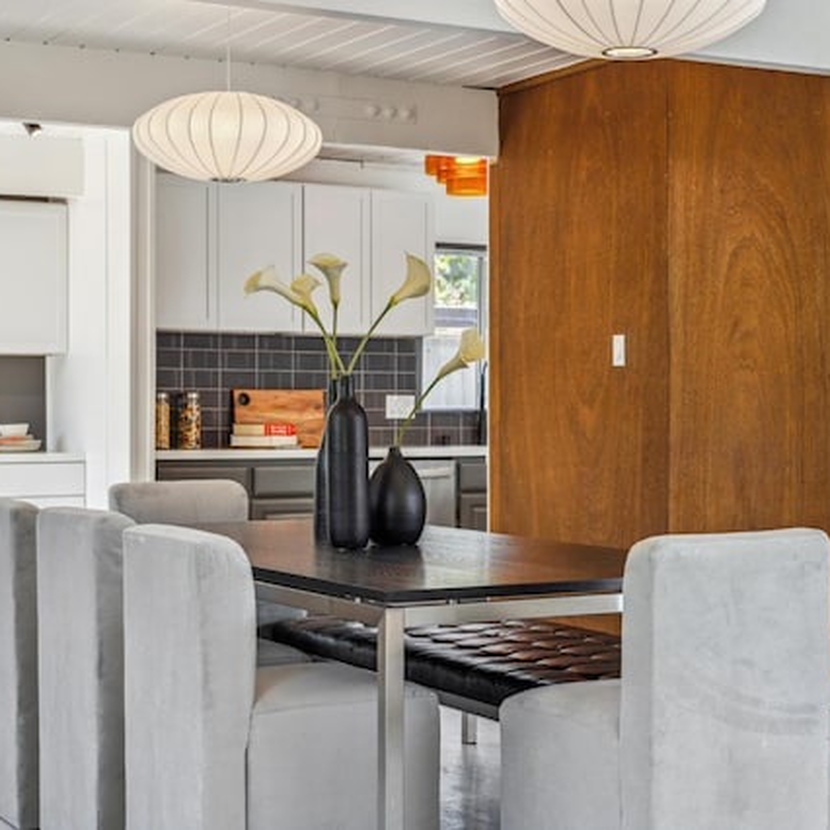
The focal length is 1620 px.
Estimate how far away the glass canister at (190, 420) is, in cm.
827.3
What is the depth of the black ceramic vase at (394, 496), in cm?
423.0
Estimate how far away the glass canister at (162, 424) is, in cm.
810.9
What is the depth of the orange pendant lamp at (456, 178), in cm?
682.0
